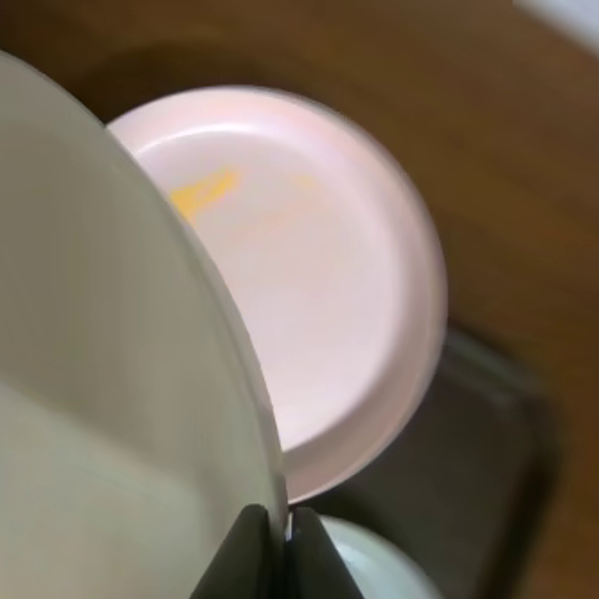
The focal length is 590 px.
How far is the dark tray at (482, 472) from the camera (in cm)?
33.4
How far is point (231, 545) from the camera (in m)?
0.077
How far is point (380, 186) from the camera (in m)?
0.274
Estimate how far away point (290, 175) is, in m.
0.278
